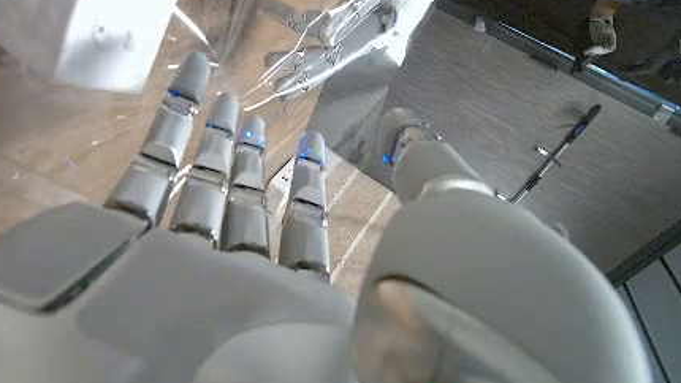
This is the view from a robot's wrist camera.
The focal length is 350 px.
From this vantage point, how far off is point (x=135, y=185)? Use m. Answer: 0.084 metres
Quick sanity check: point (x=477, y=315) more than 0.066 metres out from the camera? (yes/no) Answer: no
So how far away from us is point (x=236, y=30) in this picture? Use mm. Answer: 342 millimetres
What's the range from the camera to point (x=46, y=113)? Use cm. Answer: 17.1 centimetres
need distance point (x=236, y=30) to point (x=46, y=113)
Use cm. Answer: 21.3 centimetres
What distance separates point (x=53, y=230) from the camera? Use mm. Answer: 59 millimetres
